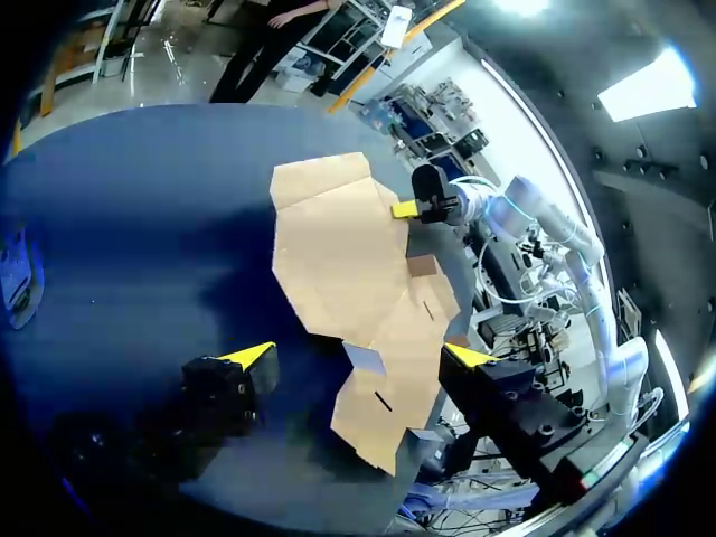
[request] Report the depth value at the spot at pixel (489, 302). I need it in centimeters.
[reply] 211.7 centimeters
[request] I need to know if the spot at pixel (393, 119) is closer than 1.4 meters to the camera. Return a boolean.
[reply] False
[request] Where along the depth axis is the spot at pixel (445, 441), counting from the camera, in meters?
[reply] 0.877 meters
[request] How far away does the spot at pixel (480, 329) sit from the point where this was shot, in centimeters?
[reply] 172.9 centimeters
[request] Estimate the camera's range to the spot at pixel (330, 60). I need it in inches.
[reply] 95.4 inches
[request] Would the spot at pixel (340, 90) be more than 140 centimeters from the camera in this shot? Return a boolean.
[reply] True
